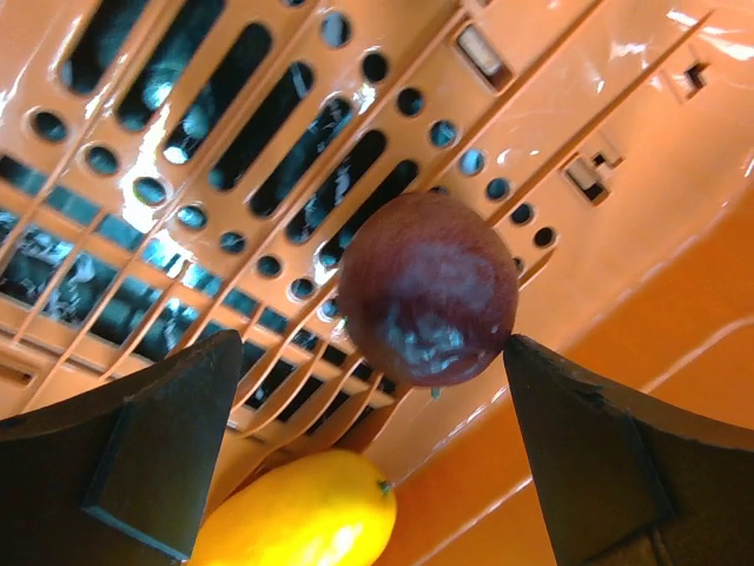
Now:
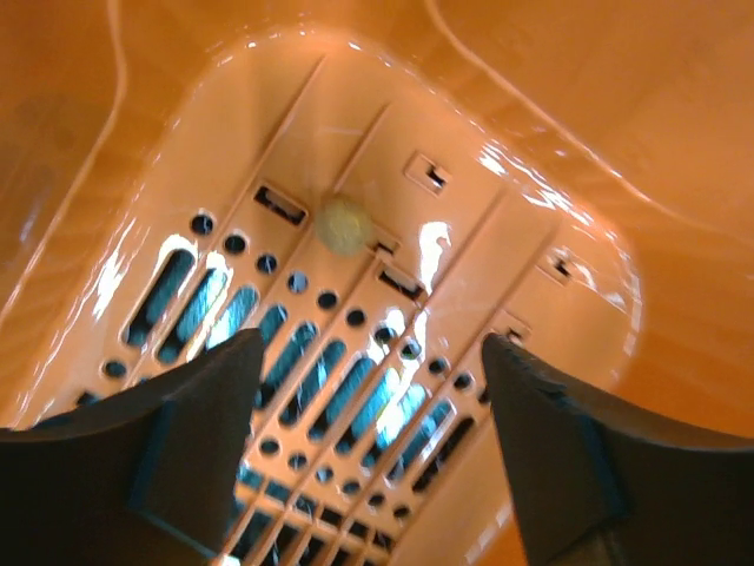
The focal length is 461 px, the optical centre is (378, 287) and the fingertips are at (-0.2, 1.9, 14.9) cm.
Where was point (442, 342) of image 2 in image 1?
[513, 158]
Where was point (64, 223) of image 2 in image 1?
out of view
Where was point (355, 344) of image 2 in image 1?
[396, 138]
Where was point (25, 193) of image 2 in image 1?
out of view
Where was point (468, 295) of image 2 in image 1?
[565, 93]
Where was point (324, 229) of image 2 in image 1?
out of view
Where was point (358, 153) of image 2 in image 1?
out of view
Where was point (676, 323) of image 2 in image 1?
out of view
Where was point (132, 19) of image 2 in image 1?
out of view
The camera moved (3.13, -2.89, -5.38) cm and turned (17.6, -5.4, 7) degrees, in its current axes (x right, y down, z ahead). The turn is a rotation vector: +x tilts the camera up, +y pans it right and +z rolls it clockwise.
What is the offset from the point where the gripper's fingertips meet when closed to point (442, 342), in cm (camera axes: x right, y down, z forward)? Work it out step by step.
Same point in image 1: (513, 158)
Lens distortion: small
With the camera's turn undone = (513, 158) rotated by (-17.6, 5.4, -7) degrees = (547, 283)
Shift in x = 547 - 442 = 105 px
Pixels from centre = 547 - 378 = 169 px
Depth = (focal length * move right - pixels from centre * move ahead) / shift = (461 * 3.13 - 169 * (-5.38)) / 105 = (1442.93 - (-909.22)) / 105 = 2352.15 / 105 = 22.4 cm
Right of the camera = (x - centre x) * depth / focal length = (442 - 378) * 22.4 / 461 = 3.1 cm
Down from the camera = (y - centre y) * depth / focal length = (342 - 287) * 22.4 / 461 = 2.7 cm
Offset = (right, down, depth) - fingertips = (3.1, 2.7, 22.4) - (-0.2, 1.9, 14.9) = (3.3, 0.8, 7.5) cm
Is that point where the fingertips would close? no
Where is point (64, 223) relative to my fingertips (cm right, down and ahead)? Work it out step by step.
Same point in image 1: out of view, so can't triangulate
Depth by eye: about 16.1 cm
Right of the camera = (x - centre x) * depth / focal length = (64 - 378) * 16.1 / 461 = -11.0 cm
Down from the camera = (y - centre y) * depth / focal length = (223 - 287) * 16.1 / 461 = -2.2 cm
Offset = (right, down, depth) - fingertips = (-11.0, -2.2, 16.1) - (-0.2, 1.9, 14.9) = (-10.8, -4.1, 1.2) cm
Is that point where the fingertips would close? no
